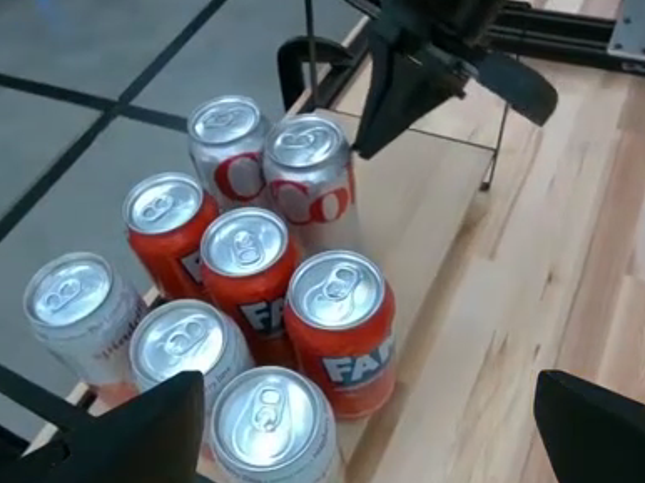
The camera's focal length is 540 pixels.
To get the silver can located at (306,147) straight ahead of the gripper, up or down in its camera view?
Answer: up
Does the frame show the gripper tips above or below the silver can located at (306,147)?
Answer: below
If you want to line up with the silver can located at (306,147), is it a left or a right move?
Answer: left
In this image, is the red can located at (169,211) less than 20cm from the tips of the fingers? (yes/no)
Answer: no
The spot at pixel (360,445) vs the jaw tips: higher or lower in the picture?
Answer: lower
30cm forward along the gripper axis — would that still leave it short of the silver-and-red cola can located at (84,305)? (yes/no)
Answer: no
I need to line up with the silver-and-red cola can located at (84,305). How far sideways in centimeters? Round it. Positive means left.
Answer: +15
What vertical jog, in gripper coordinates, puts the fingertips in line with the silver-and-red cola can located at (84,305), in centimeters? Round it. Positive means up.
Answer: -6
